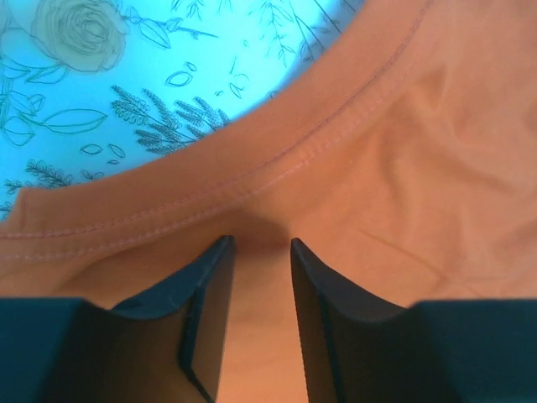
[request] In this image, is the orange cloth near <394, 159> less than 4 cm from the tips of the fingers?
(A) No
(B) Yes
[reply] A
